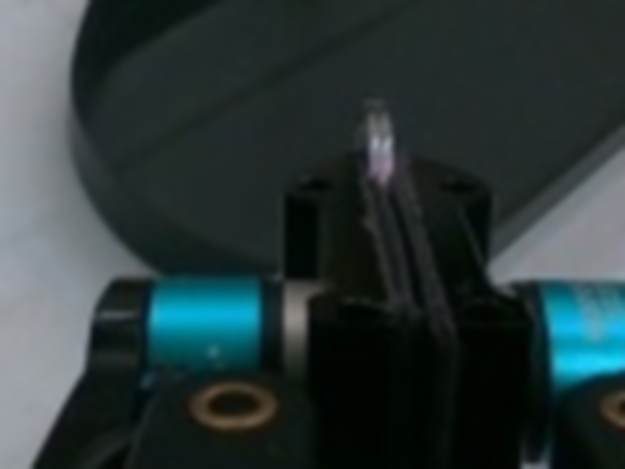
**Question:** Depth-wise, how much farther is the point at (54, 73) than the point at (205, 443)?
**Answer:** 26.5 centimeters

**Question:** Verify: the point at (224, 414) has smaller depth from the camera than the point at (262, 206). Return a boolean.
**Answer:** True

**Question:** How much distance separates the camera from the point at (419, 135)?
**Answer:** 34.5 centimeters

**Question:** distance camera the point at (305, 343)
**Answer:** 8.6 centimeters

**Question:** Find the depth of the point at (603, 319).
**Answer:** 8.6 centimeters

